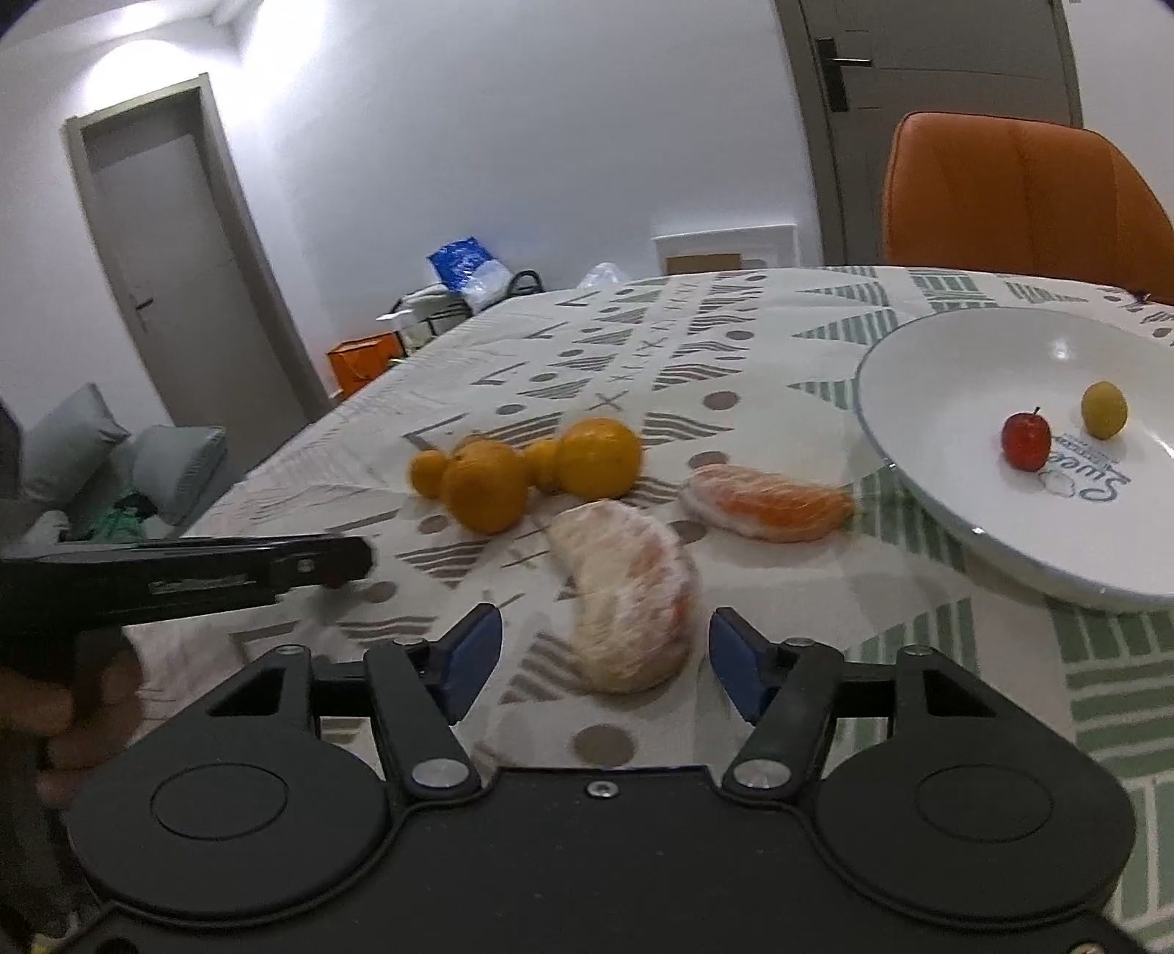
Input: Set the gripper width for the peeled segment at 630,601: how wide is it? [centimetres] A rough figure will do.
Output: 4
